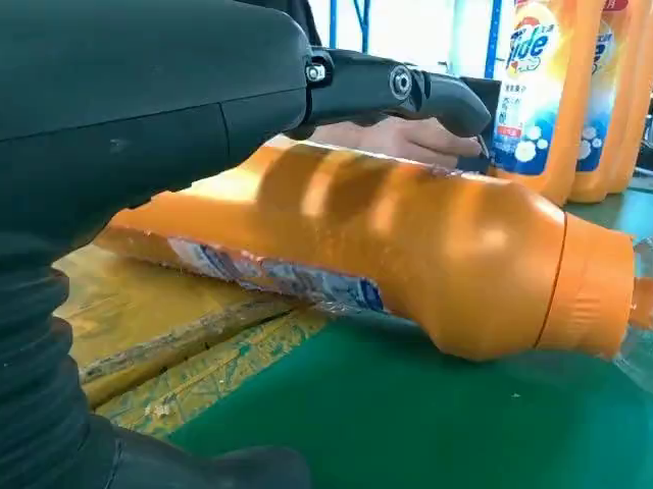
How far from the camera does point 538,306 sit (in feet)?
0.62

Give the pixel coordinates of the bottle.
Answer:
(421, 256)

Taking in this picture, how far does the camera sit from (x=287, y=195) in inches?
9.29

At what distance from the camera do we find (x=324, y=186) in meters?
0.23

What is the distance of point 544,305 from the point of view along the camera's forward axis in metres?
0.19

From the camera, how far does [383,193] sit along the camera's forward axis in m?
0.22

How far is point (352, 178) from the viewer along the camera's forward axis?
0.23 m
